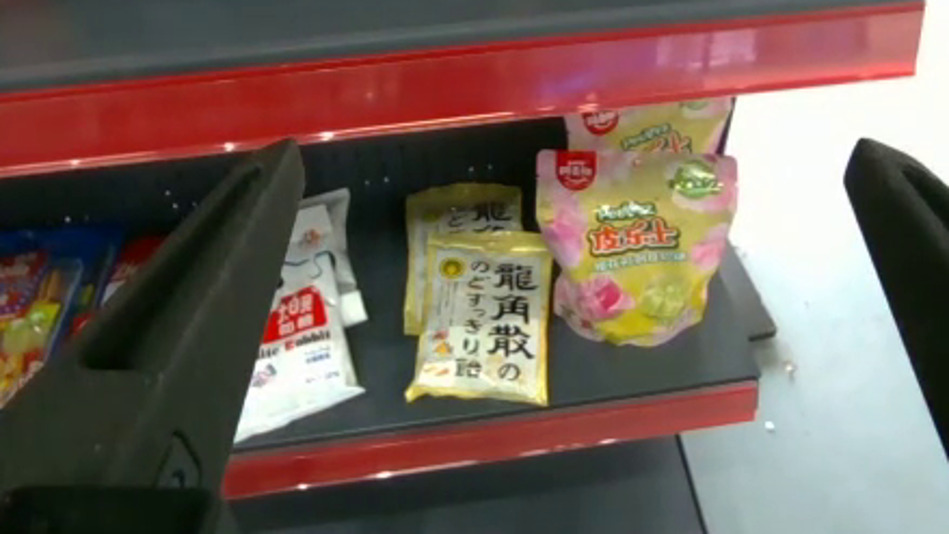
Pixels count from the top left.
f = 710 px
Question: Test: the yellow bag seen at <485, 308> width greater than 9.5 cm?
Answer: yes

Question: How far into the scene is the pink bag seen at <638, 241>, counting from the camera, in centimetres? Use a full sentence.
Answer: The pink bag seen at <638, 241> is at a depth of 63.4 cm.

